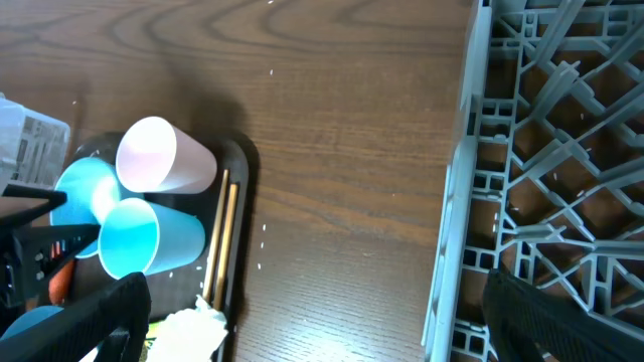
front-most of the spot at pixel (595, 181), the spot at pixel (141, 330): The spot at pixel (141, 330).
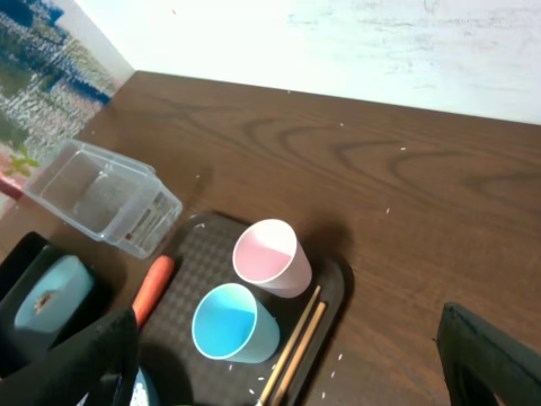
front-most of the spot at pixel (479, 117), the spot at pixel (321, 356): The spot at pixel (321, 356).
